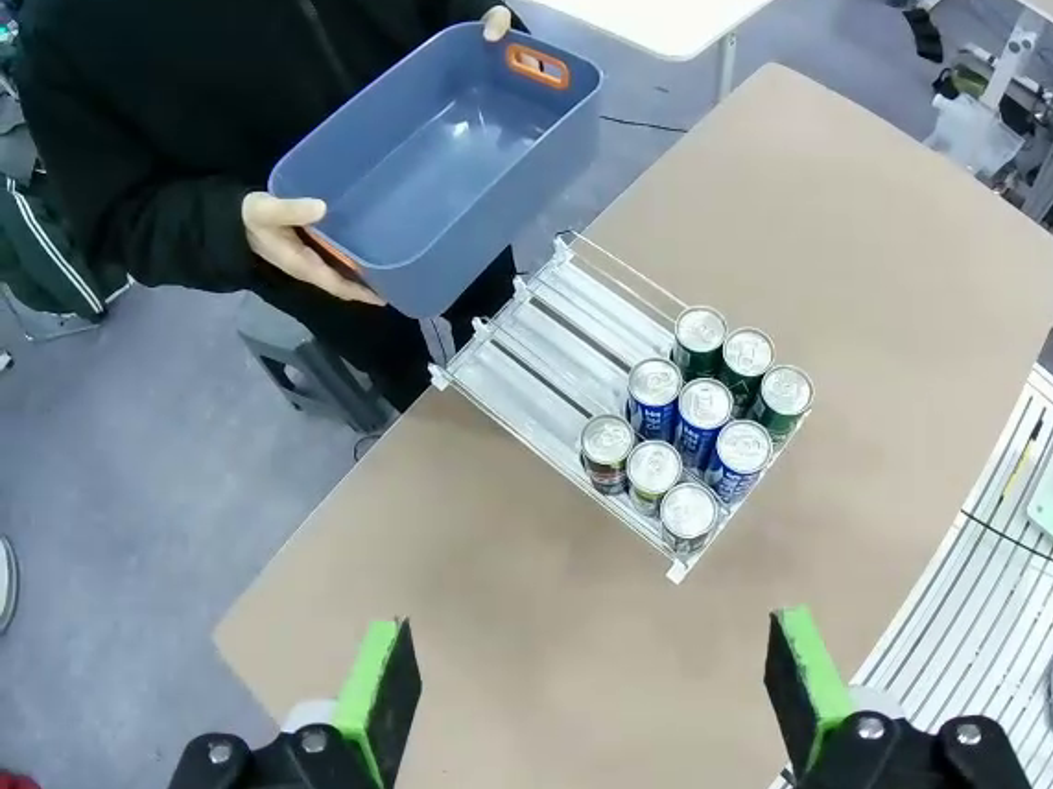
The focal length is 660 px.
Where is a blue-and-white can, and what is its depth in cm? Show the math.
Position in the image: (744, 447)
Opposite edges: (712, 453), (763, 470)
Size in pixels = √((763 - 712)² + (470 - 453)²) = 54 px
Physical size ≈ 5.0 cm
Depth = focal length × physical size / size in pixels = 660 × 5.0 / 54 = 61.1 cm
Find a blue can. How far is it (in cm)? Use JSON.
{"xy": [707, 400], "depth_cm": 61.5}
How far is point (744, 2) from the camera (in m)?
1.037
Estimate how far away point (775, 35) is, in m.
2.266
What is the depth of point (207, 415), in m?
1.786
